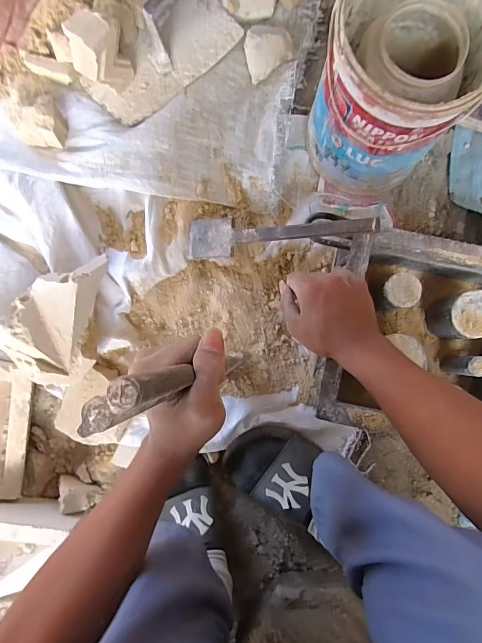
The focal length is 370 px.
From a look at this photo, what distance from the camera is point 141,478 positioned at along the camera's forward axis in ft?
0.950

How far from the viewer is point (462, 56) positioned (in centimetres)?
43.6

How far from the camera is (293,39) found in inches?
23.71

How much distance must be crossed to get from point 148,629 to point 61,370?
34.9cm

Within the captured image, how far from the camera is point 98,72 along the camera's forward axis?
0.547m

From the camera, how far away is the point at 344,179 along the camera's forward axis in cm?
54.3

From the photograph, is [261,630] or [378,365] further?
[261,630]

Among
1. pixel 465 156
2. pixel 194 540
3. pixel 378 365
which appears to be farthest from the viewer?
pixel 465 156

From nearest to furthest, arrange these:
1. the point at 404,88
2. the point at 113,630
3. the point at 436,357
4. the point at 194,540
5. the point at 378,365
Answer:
the point at 113,630 < the point at 378,365 < the point at 194,540 < the point at 404,88 < the point at 436,357

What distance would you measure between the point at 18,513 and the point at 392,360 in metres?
0.521

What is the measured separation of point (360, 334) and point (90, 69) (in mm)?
512

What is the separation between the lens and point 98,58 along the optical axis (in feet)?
1.753

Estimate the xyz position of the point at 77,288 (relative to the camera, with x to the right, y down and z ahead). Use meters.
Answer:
(-0.207, -0.039, 0.480)

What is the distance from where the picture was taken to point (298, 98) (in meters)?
0.591

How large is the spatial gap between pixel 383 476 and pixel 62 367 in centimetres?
50.8

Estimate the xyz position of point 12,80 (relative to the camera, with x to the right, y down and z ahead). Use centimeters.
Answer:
(-34.1, -35.6, 60.1)

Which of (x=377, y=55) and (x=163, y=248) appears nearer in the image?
(x=377, y=55)

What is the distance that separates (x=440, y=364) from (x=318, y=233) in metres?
0.256

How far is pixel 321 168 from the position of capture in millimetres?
564

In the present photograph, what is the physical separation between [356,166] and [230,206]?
189mm

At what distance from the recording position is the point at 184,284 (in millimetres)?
587

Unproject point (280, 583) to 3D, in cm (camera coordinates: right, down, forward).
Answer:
(5.9, 39.3, 50.8)

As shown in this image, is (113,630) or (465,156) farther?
(465,156)
